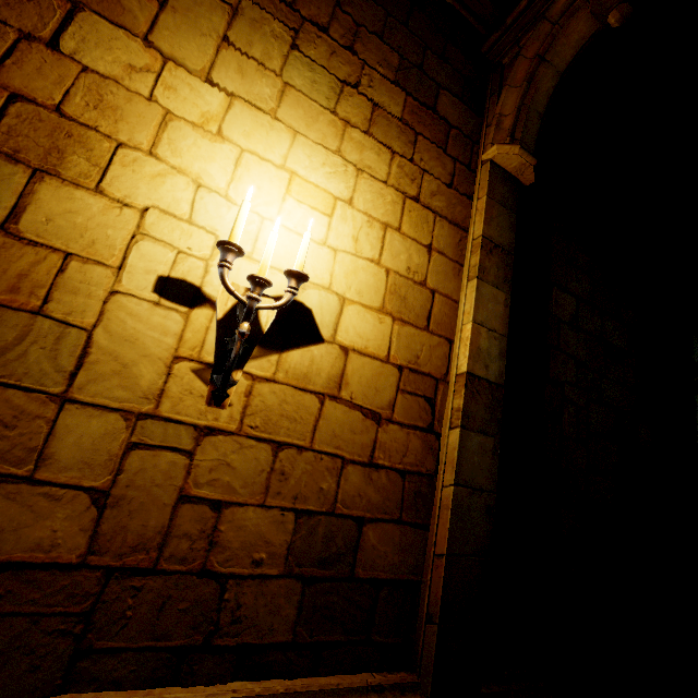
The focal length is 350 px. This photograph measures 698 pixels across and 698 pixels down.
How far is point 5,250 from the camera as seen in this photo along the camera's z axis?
1411mm

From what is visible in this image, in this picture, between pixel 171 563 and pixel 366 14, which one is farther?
pixel 366 14

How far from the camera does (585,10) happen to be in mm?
2574

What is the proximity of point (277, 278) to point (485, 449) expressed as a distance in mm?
1690

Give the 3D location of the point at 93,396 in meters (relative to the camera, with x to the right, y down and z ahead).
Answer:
(-1.07, 0.20, 1.46)

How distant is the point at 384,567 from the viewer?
1.93 m

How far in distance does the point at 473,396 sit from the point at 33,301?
2341 millimetres

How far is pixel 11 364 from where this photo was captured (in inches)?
53.5

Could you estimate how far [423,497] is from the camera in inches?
83.0

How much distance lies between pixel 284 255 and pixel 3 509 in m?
1.59

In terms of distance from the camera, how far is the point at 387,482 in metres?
2.02

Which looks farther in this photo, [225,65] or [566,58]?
[566,58]

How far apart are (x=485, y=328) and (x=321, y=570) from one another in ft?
5.96

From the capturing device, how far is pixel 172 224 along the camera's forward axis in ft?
5.63

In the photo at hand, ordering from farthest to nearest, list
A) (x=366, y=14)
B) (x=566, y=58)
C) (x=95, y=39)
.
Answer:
(x=566, y=58) → (x=366, y=14) → (x=95, y=39)

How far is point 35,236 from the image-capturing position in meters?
1.46

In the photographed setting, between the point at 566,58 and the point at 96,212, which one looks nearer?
the point at 96,212

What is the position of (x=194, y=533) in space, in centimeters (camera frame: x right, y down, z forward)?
(-68, 82, 155)

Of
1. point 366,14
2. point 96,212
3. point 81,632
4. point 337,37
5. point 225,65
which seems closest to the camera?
point 81,632

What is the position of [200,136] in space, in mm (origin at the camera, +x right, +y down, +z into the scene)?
(-791, -1127, 1854)

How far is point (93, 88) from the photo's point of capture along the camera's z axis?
1.66 meters

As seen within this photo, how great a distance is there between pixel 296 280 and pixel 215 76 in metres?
1.30

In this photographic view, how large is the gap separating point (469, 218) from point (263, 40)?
1803mm
